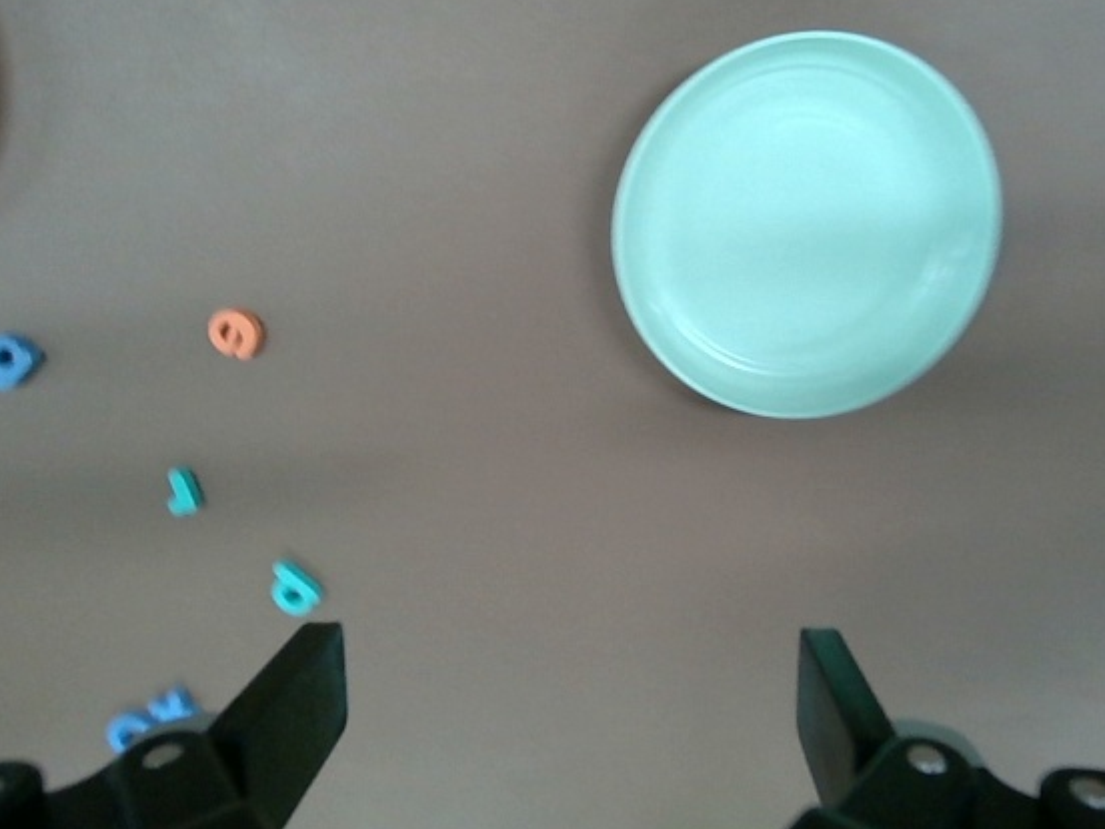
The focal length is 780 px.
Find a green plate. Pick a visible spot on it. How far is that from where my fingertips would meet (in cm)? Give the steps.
Where the fingertips would meet: pixel (578, 645), depth: about 16.4 cm
Green plate: pixel (809, 219), depth: about 41.5 cm
Forward = object depth - fingertip depth = 41.5 - 16.4 = 25.1 cm
Right of the fingertips: about 10.7 cm
Down from the fingertips: about -13.7 cm
Total distance = sqrt(forward^2 + right^2 + down^2) = sqrt(25.1^2 + 10.7^2 + (-13.7)^2) = 30.5 cm
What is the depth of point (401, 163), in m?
0.407
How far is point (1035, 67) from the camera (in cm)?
39.8
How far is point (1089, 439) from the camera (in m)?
0.459
